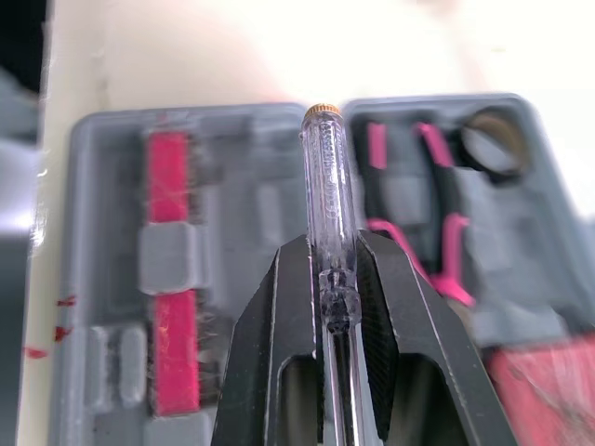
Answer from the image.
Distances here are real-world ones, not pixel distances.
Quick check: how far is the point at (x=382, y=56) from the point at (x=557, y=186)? The estimated distance from the point at (x=557, y=186) to the point at (x=382, y=56) is 117mm.
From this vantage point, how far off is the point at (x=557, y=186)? The scene depth at the point at (x=557, y=186) is 181mm.
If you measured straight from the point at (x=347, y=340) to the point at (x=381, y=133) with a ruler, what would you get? In the real scene, the point at (x=347, y=340) and the point at (x=381, y=133) are separated by 125mm, point to point.
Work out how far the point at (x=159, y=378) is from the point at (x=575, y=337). The direct distance between the point at (x=159, y=378) and the point at (x=575, y=337) works out to 179mm.
